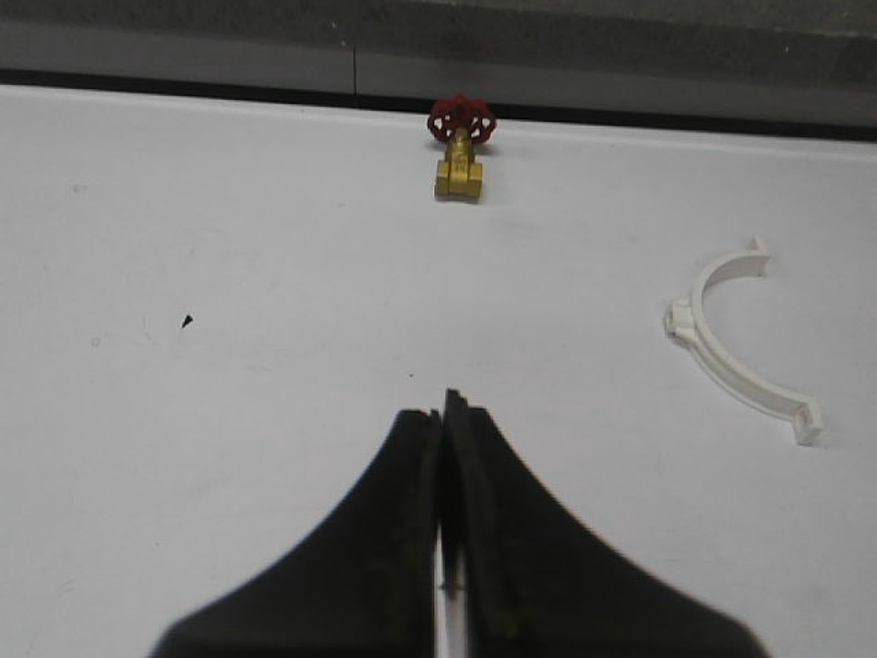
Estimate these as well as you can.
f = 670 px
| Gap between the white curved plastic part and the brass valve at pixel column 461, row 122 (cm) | 15.6 cm |
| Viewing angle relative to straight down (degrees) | 38 degrees |
